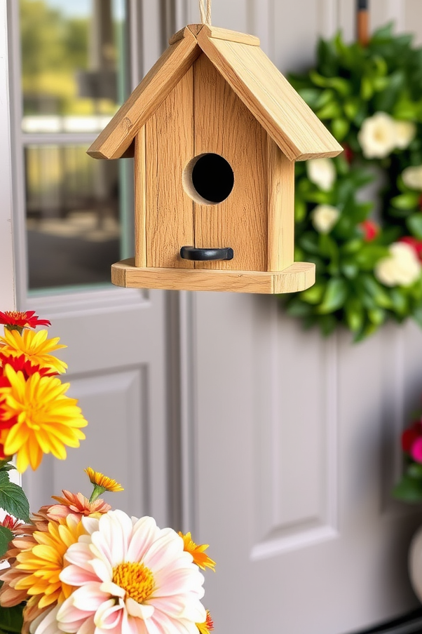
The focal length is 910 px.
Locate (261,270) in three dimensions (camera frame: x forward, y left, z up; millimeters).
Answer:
(1021, -57, 53)

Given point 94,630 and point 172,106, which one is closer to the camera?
point 94,630

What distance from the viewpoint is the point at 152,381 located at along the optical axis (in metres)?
2.03

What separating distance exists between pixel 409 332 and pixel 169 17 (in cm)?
101

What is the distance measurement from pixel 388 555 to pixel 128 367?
93 centimetres

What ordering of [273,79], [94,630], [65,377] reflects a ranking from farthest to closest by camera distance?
[65,377]
[273,79]
[94,630]

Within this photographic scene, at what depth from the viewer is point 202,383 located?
6.71ft

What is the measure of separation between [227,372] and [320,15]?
85 centimetres

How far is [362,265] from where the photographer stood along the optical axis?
206 cm

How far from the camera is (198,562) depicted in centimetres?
84

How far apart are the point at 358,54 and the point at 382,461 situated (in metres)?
1.04

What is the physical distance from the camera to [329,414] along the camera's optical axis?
2.26 m

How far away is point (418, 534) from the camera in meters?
2.34

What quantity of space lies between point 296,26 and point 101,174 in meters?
0.97

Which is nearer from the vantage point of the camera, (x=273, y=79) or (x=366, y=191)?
(x=273, y=79)

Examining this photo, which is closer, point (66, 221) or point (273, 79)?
point (273, 79)

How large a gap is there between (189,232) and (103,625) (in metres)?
0.48

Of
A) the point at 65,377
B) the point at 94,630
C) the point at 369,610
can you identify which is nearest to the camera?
the point at 94,630

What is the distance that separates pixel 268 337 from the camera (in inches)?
83.8

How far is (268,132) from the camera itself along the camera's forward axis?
0.97 m

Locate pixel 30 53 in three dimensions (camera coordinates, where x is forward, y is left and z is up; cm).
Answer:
(414, 82, 120)

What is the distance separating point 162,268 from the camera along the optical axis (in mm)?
1055

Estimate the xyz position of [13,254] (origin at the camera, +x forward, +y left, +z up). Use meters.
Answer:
(1.14, 0.25, 0.08)
